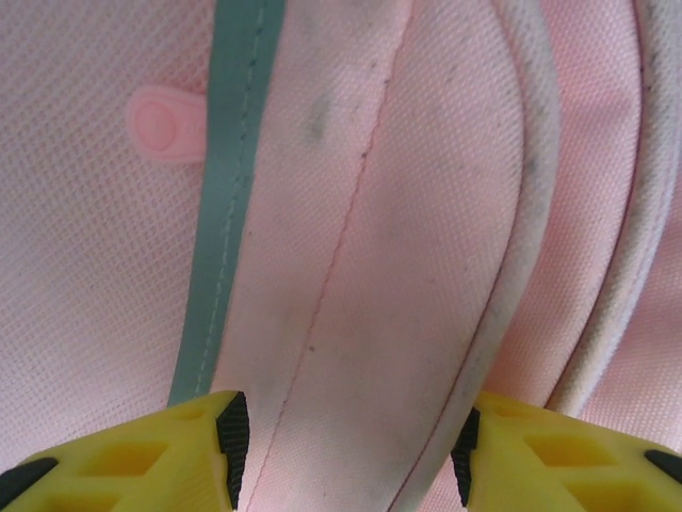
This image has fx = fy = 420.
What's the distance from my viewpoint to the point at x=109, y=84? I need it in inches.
3.2

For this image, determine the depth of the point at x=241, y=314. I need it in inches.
3.7

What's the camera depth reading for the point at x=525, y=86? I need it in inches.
2.6

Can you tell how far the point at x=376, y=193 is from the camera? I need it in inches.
3.1

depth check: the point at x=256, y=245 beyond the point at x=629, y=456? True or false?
true

